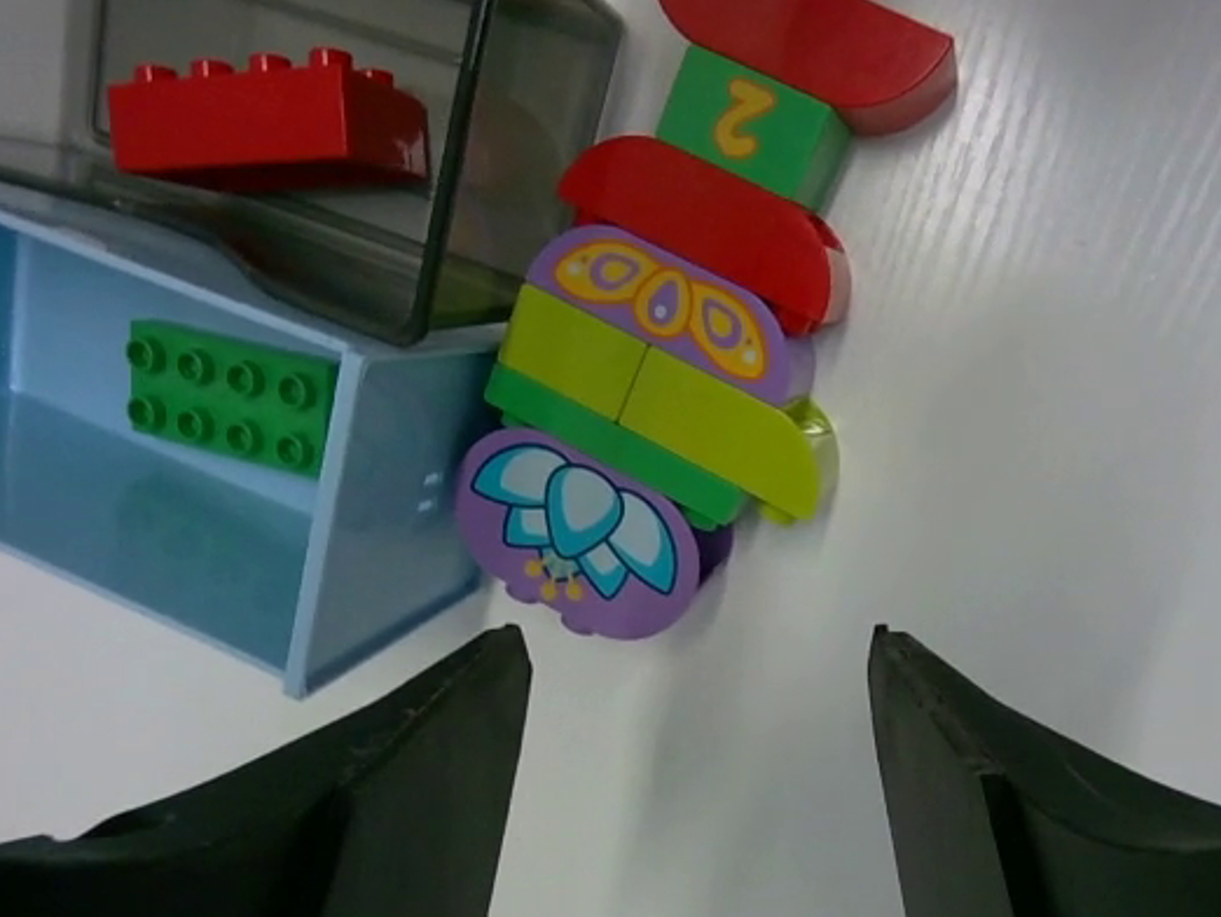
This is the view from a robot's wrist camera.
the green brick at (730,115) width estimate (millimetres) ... 18
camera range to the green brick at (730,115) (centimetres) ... 18.0
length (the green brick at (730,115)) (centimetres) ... 3.8
